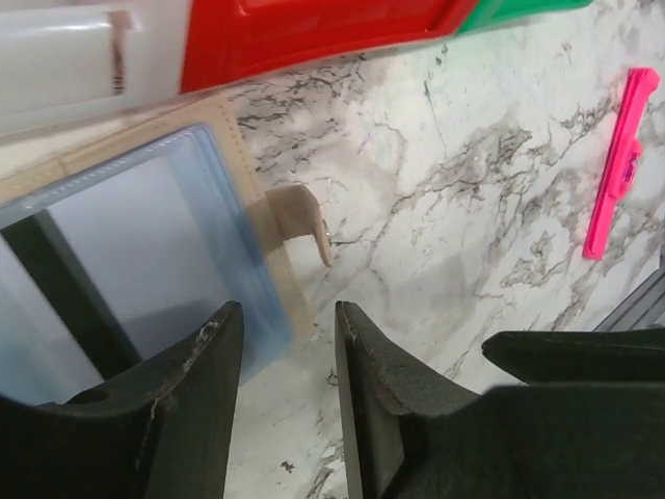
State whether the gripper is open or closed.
The gripper is open, with a gap between its two black fingers.
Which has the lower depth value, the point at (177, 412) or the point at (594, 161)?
point at (177, 412)
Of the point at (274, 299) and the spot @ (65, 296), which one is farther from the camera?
point at (274, 299)
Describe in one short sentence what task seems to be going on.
The gripper seems to be reaching for the small tan tab sticking up from the edge of a flat, tan-bordered object.
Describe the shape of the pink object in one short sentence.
It is long, thin and straight, with a small raised piece partway along it.
